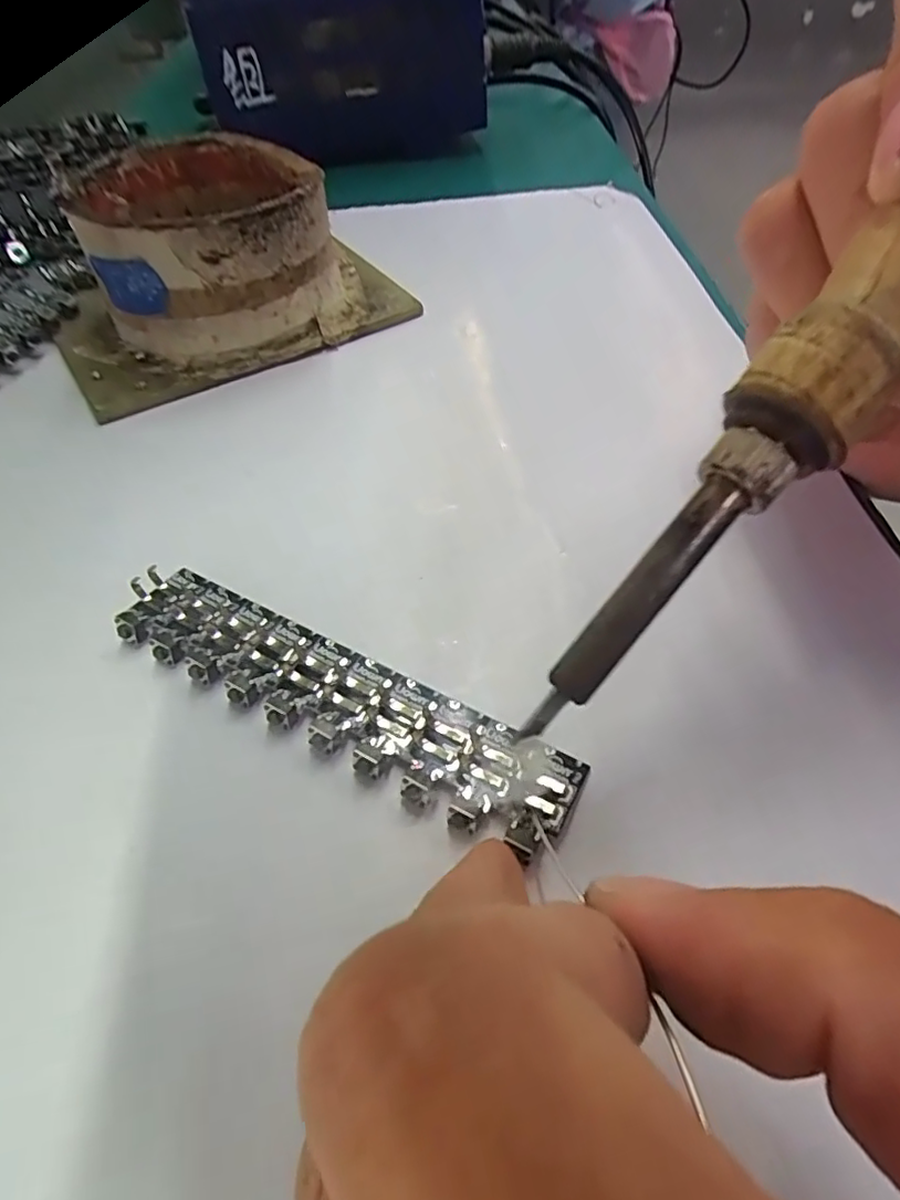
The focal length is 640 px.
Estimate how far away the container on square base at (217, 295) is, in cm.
22.7
